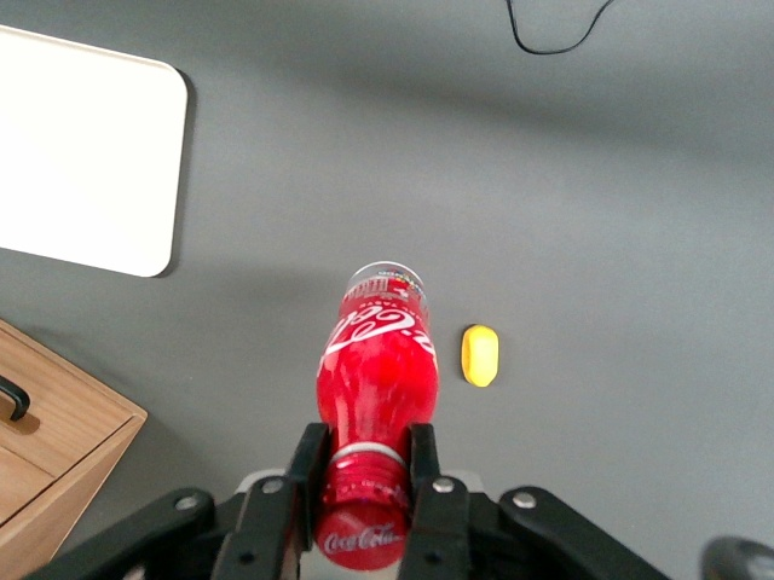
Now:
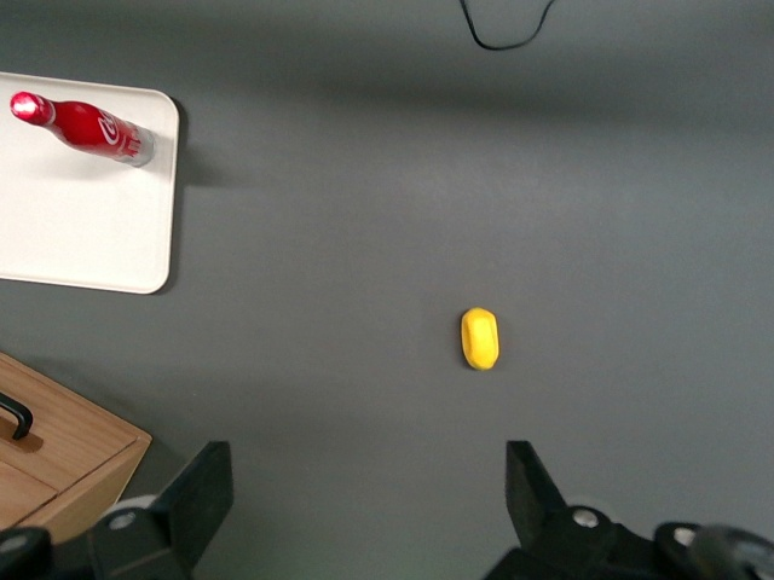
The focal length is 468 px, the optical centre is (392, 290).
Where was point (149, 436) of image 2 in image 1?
[144, 413]
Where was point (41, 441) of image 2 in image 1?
[38, 422]
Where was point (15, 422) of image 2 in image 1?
[12, 403]
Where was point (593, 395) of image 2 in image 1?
[583, 417]
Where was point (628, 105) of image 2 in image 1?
[669, 129]
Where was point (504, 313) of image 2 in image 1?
[508, 331]
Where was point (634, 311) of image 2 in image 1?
[638, 341]
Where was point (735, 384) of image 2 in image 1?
[725, 421]
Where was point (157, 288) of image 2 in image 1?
[158, 272]
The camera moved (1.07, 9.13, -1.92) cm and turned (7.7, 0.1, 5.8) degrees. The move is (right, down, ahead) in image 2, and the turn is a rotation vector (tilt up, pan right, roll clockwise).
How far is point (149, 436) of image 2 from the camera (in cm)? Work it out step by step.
Match in image 1: (144, 413)
Lens distortion: small
Without the rotation = (144, 413) rotated by (-7.7, -0.1, -5.8) degrees = (148, 510)
Parallax in y = 510 - 436 = 74 px
Pixels from centre = 510 - 290 = 220 px
Depth = (focal length × move down - pixels from centre × move ahead) / parallax = (468 × 9.13 - 220 × (-1.92)) / 74 = (4272.84 - (-422.4)) / 74 = 4695.24 / 74 = 63.4 cm
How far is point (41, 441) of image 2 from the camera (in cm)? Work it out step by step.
Match in image 1: (38, 422)
Lens distortion: small
Without the rotation = (38, 422) rotated by (-7.7, -0.1, -5.8) degrees = (37, 531)
Parallax in y = 531 - 441 = 90 px
Pixels from centre = 531 - 290 = 241 px
Depth = (focal length × move down - pixels from centre × move ahead) / parallax = (468 × 9.13 - 241 × (-1.92)) / 90 = (4272.84 - (-462.72)) / 90 = 4735.56 / 90 = 52.6 cm
